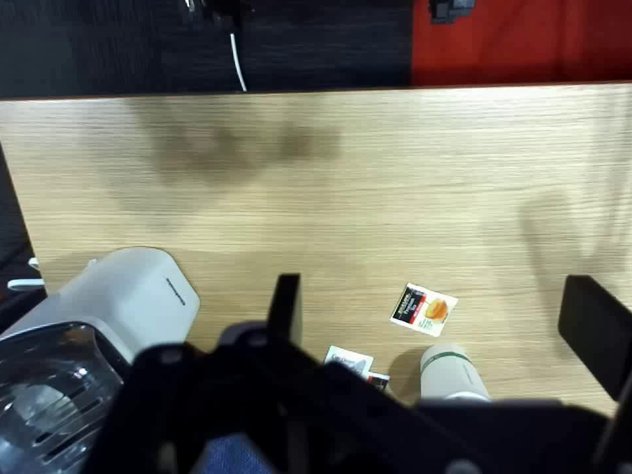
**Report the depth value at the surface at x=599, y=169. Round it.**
50 centimetres.

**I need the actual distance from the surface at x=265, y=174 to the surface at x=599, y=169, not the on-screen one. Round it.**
35 centimetres.

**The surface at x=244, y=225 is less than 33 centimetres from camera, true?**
No.

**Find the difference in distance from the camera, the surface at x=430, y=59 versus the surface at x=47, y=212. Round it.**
65 centimetres.

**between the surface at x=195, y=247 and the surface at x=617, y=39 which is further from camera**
The surface at x=617, y=39.

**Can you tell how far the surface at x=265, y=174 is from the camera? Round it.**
52 centimetres.

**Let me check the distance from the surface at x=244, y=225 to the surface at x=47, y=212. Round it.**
22 centimetres.

